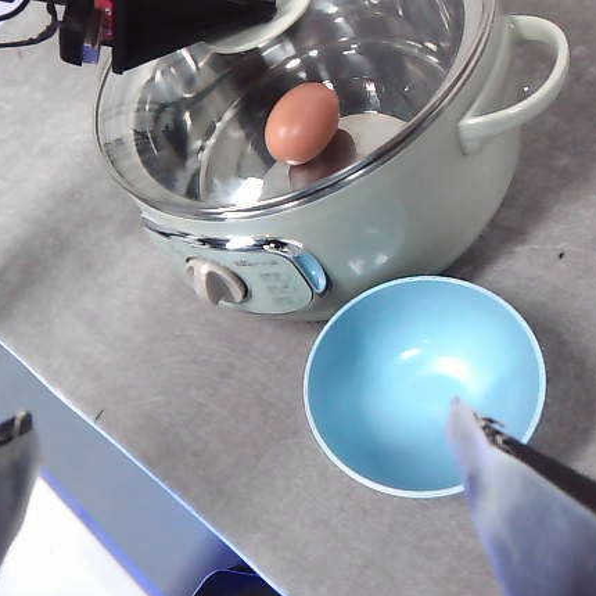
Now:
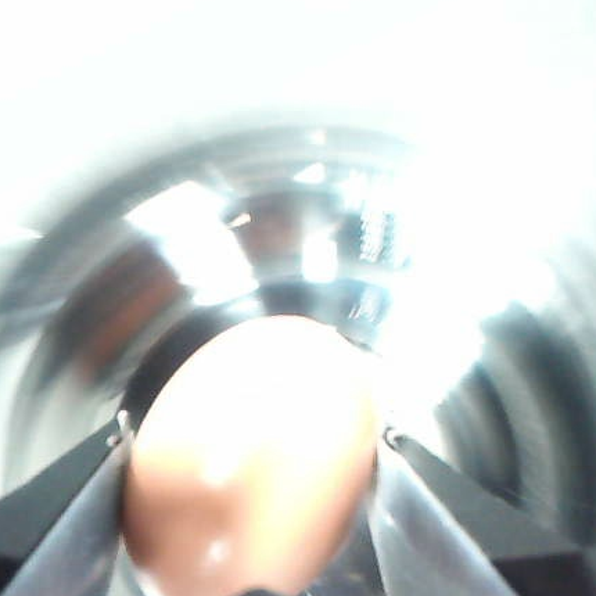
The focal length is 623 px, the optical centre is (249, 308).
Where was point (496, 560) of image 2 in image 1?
on the gripper
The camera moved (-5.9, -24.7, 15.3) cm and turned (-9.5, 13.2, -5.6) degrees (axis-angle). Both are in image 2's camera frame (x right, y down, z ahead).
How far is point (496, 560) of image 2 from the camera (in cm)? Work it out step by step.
In image 1: it moves with the camera, so can't triangulate
Depth ~ 8.6 cm
